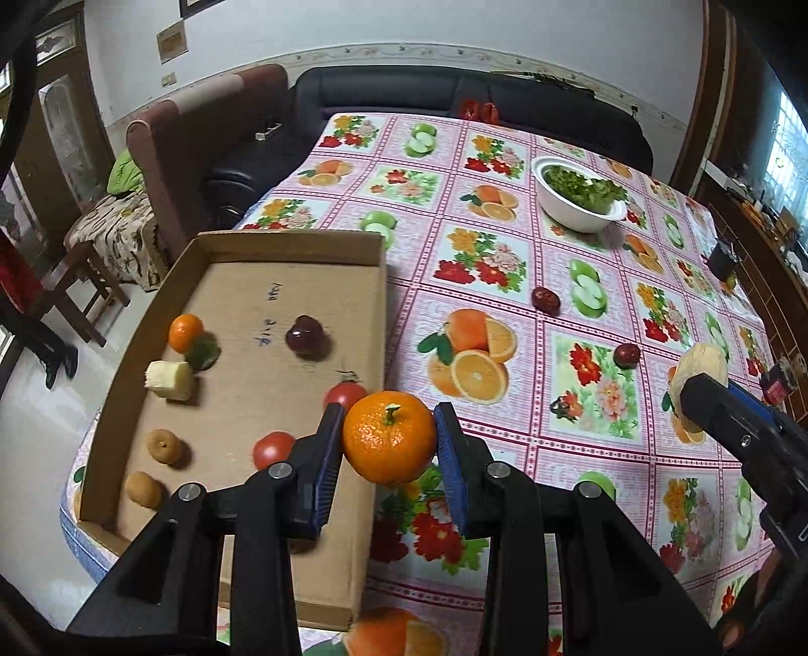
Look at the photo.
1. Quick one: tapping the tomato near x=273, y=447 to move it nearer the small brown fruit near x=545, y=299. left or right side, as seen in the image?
left
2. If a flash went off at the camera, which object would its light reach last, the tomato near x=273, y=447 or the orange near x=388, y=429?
the tomato
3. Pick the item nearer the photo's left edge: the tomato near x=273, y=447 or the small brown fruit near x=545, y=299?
the tomato
